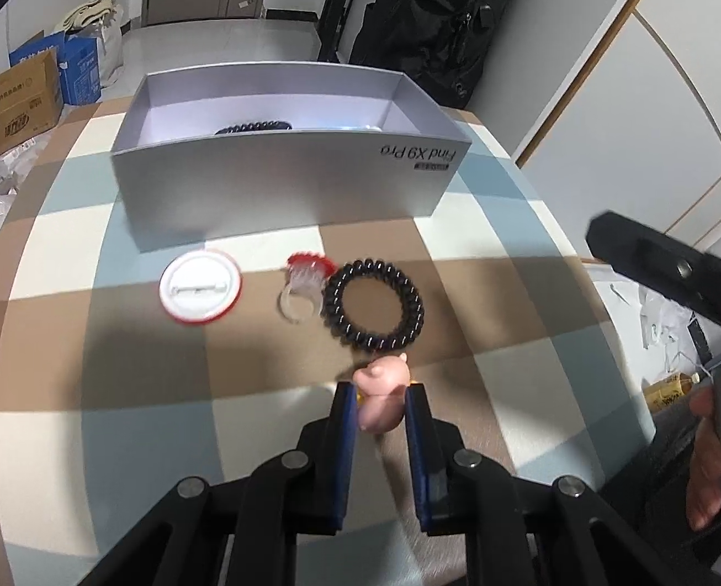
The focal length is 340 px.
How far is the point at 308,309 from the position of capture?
0.527 feet

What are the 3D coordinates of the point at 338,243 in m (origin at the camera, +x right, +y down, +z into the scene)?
(-0.013, -0.027, 0.189)

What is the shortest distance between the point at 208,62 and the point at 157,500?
1659 millimetres

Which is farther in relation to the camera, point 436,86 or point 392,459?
point 436,86

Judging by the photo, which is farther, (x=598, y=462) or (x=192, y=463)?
(x=598, y=462)

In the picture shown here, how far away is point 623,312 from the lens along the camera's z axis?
37.56 inches

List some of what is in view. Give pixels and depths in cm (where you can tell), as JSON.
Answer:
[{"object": "small pink pig charm", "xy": [382, 386], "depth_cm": 12.0}, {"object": "grey open box", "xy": [291, 195], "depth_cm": 16.6}, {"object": "black spiral bracelet", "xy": [374, 306]}]

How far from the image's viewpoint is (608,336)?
20.7cm

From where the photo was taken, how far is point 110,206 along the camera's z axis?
0.163m

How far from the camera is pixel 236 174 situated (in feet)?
0.464

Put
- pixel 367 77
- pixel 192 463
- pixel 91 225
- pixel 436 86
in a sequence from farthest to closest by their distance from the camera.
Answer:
pixel 436 86 > pixel 367 77 > pixel 91 225 > pixel 192 463

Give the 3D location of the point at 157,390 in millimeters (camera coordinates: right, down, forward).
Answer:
(-86, 39, 120)

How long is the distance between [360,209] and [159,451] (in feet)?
0.527

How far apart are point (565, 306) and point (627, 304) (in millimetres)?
1162

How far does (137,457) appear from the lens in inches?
4.03

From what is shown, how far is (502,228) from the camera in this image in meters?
0.238

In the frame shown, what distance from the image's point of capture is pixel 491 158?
29.8cm

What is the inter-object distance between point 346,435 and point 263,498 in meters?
0.031
